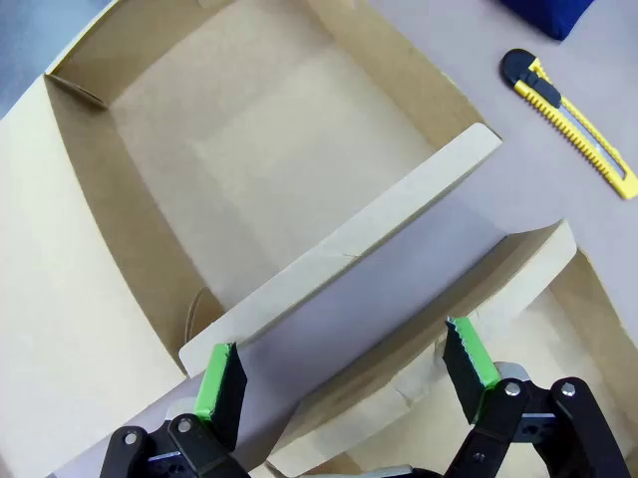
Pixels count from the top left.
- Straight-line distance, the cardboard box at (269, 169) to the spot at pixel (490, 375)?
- 201 mm
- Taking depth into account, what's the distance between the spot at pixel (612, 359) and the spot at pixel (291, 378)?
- 228 mm
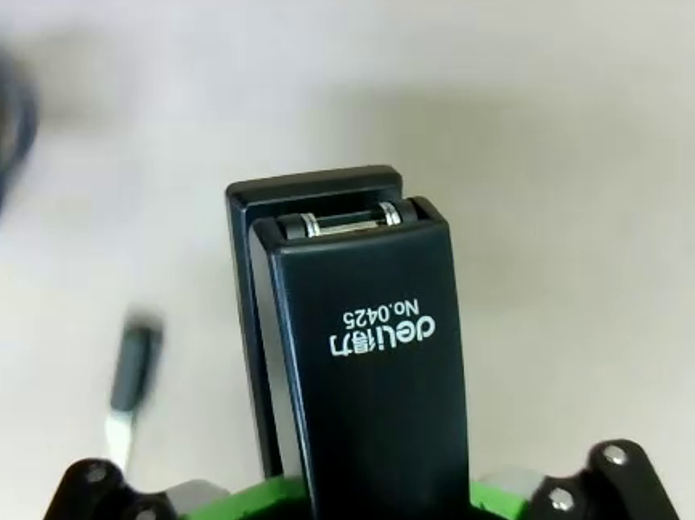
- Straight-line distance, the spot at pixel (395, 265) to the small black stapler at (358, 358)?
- 17 mm
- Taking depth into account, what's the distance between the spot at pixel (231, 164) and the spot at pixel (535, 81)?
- 104 mm
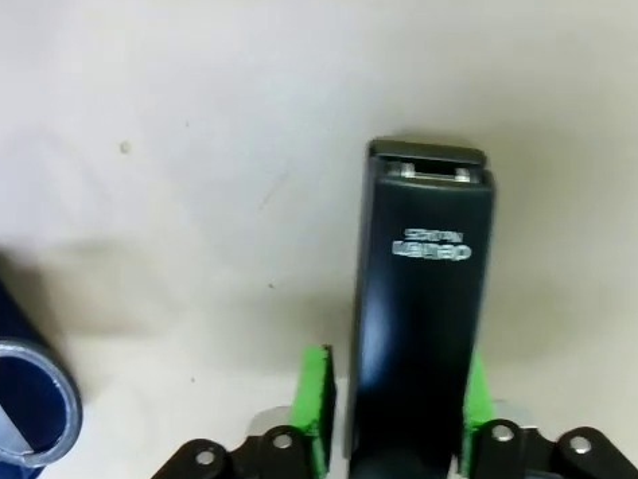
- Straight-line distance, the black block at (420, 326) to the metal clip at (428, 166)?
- 37 mm
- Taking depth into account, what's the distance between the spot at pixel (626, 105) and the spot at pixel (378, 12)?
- 76 mm
